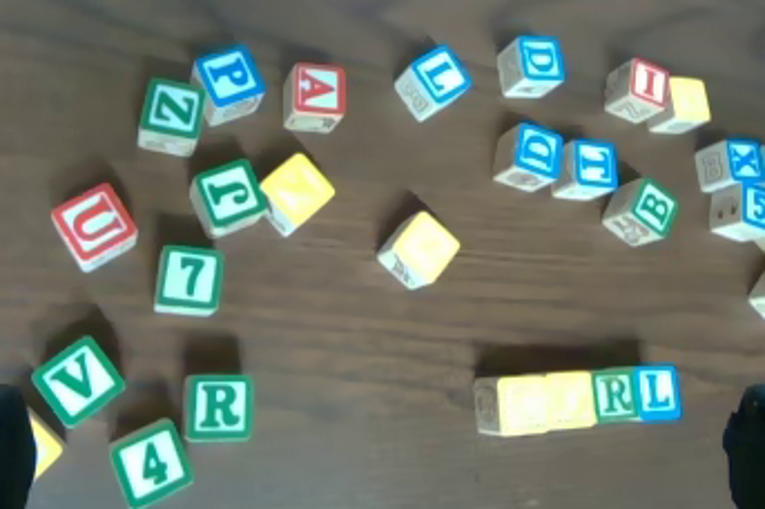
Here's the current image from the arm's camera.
Where does the yellow-faced cube at (295, 188) sit laterally compared with the fingertips? Use a full sentence.
Answer:
The TCP must translate sideways to align with the yellow-faced cube at (295, 188), by 4.1 cm left.
Compute the lateral displacement of the red-lettered cube at (92, 222) from the center of the fingertips. Use a full sentence.
Answer:
The TCP must translate sideways to align with the red-lettered cube at (92, 222), by 13.5 cm left.
Work out how far the yellow-faced cube at (295, 188) is from the camera's viewpoint. Use a full sentence.
Answer:
The estimated depth of the yellow-faced cube at (295, 188) from the camera is 38.7 cm.
